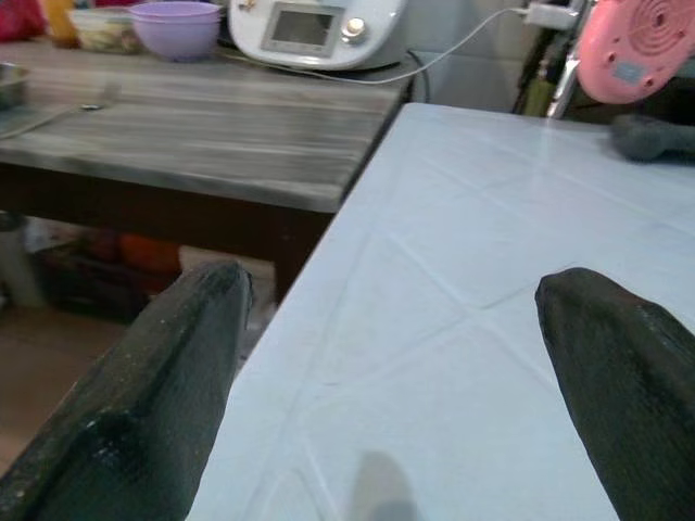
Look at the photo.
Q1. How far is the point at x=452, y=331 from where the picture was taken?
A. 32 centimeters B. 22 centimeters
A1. B

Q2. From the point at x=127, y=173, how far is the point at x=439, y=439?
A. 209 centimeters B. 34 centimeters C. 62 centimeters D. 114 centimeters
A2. B

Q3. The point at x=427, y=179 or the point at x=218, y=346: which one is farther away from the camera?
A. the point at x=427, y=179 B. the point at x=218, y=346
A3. A

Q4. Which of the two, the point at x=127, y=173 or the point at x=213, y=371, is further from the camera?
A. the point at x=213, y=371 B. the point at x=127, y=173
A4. B

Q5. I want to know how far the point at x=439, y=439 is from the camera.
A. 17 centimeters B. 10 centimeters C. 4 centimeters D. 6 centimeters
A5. A

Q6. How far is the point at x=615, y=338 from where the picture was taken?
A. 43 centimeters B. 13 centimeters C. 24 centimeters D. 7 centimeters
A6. D

